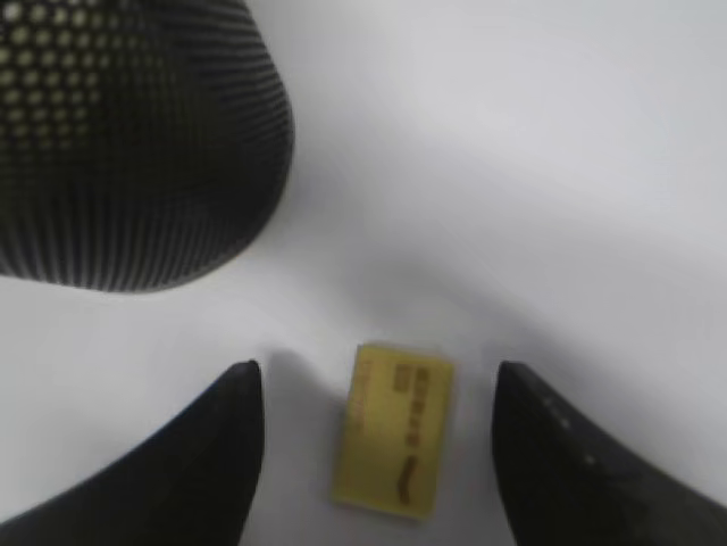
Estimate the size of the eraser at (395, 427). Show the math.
Actual span: about 3.4 cm
Endpoints: (379, 512), (411, 349)
Span in pixels = sqrt((411 - 379)^2 + (512 - 349)^2) = 166 px
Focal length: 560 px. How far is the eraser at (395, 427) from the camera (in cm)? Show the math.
Distance from the camera = focal length * actual span / span in pixels = 560 * 3.4 / 166 = 11.5 cm
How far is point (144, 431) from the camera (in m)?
0.132
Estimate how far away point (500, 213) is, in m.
0.135
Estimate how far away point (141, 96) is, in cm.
7.3
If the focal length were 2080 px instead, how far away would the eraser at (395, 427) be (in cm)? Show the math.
Distance from the camera = focal length * actual span / span in pixels = 2080 * 3.4 / 166 = 42.6 cm
